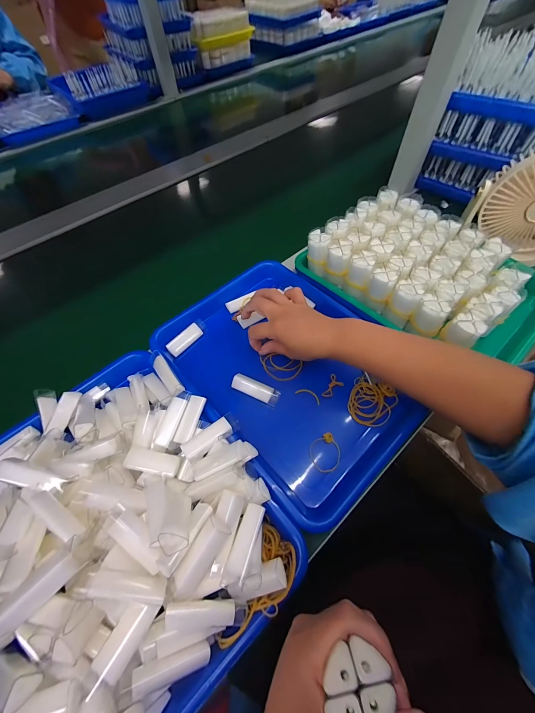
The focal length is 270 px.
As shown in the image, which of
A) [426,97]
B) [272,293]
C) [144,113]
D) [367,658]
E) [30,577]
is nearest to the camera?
[367,658]

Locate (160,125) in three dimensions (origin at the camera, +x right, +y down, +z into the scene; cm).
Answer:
(-39.3, -84.5, 99.8)

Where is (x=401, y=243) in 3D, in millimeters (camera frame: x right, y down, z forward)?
(191, -160, 388)

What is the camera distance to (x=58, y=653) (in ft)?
0.624

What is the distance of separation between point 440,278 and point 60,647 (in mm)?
505

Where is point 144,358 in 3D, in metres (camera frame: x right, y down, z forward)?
(-0.169, 0.002, 0.377)

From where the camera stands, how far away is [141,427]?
1.012 feet

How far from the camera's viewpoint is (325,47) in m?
1.235

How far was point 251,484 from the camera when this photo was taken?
0.270m

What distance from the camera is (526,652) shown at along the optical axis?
0.171 meters

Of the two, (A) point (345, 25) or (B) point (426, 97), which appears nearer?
(B) point (426, 97)

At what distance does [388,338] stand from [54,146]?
1.229 meters

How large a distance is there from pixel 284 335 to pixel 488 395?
0.686 ft

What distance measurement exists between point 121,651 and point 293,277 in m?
0.455

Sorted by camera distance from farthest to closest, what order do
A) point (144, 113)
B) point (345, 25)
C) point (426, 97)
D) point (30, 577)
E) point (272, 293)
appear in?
point (345, 25)
point (144, 113)
point (426, 97)
point (272, 293)
point (30, 577)

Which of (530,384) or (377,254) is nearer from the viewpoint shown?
(530,384)

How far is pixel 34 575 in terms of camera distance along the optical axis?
21.3 cm

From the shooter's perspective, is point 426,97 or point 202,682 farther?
point 426,97

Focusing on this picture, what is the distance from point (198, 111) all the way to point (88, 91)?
1.398ft

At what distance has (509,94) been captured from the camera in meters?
0.447

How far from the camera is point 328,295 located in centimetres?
42.5

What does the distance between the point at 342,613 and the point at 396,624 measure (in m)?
0.298

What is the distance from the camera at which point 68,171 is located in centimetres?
124.3
